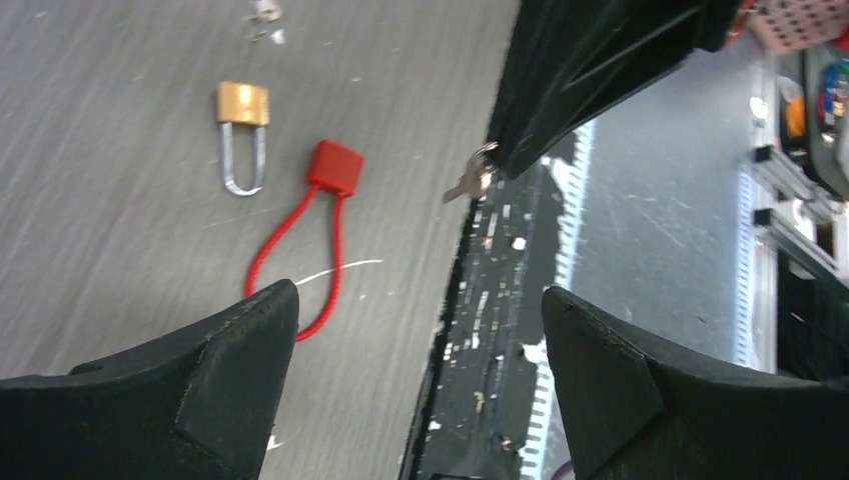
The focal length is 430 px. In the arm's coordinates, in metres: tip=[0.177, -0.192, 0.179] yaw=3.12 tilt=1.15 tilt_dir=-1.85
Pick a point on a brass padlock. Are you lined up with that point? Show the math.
Brass padlock: at (242, 105)
Spot straight below the gripper: (297, 313)
Error right in the picture ≈ -0.049 m
Error up in the picture ≈ 0.130 m
Picture right, in the arm's axes = (cos(yaw), sin(yaw)) = (cos(3.12), sin(3.12)) = (-1.000, 0.022)
Picture up, in the arm's axes = (-sin(yaw), cos(yaw)) = (-0.022, -1.000)
Move = error right × picture right + error up × picture up = -0.049 × (-1.000, 0.022) + 0.130 × (-0.022, -1.000) = (0.046, -0.131) m
Goal = tip + move = (0.177, -0.192) + (0.046, -0.131) = (0.223, -0.323) m
Length of the move = √(0.046² + (-0.131)²) = 0.139 m
Lined up (within 0.02 m)? 0.139 ≥ 0.02, so no
